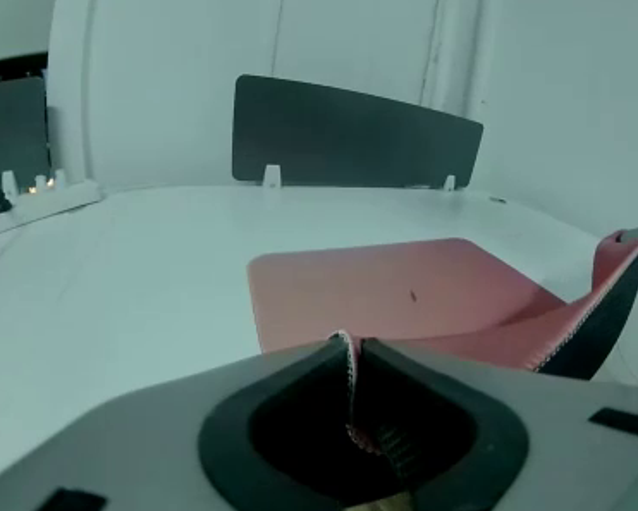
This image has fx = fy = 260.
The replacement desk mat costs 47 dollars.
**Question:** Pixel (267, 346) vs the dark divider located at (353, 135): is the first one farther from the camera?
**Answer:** no

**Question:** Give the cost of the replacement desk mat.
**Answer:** The replacement desk mat costs 47 dollars.

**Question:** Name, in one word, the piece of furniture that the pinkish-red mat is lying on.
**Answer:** Table

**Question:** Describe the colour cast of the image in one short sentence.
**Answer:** The image has a cool, greenish-teal tint.

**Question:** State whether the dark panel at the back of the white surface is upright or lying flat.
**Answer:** Upright

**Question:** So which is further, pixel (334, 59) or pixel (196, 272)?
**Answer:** pixel (334, 59)

